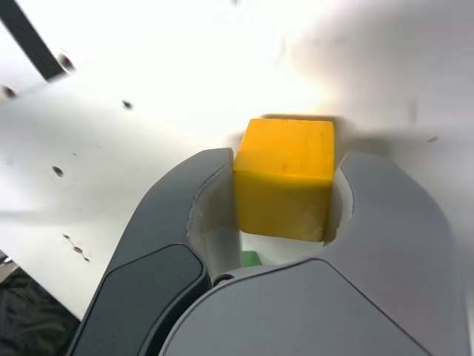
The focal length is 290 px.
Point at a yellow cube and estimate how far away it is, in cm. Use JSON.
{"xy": [284, 163], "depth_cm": 11.5}
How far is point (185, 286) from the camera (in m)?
0.07
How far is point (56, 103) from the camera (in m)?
0.19
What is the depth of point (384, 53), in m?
0.12
